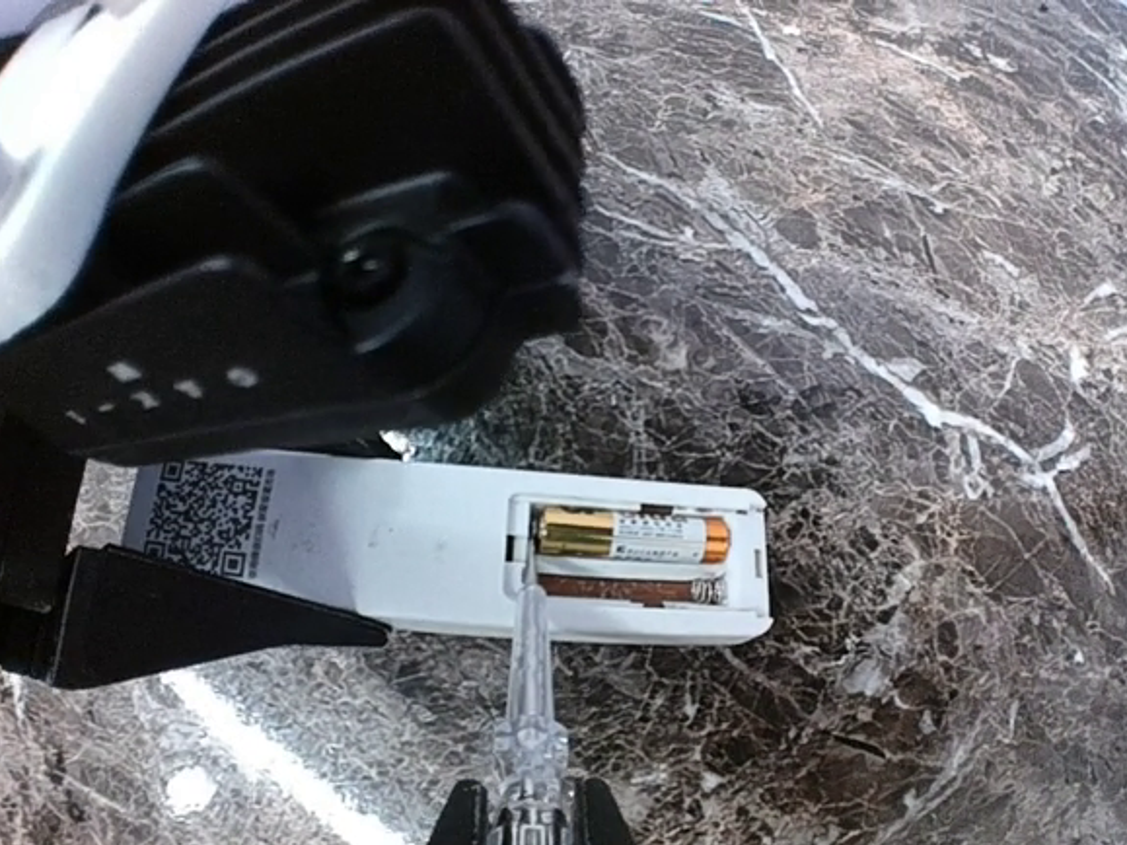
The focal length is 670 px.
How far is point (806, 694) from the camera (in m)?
0.16
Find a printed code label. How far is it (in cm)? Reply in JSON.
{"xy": [207, 520], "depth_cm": 13.2}
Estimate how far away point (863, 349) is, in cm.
19.0
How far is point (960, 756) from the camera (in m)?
0.15
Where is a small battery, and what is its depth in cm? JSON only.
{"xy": [571, 534], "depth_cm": 14.4}
